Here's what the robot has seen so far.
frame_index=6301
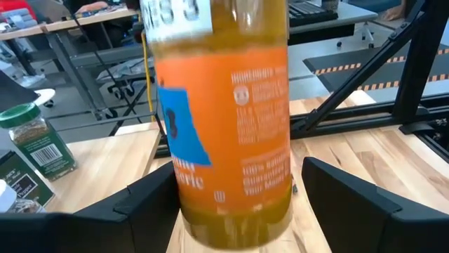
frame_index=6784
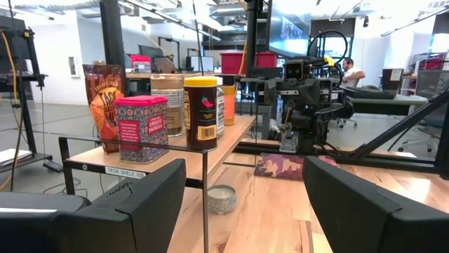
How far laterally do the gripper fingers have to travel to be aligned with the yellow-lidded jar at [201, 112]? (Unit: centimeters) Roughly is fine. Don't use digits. Left by five centimetres
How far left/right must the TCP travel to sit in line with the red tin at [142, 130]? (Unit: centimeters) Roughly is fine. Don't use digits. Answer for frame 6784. Left by eleven centimetres
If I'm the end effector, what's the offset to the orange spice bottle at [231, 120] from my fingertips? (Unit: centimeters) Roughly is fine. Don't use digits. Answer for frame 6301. Left by one centimetre, up by three centimetres, back by three centimetres
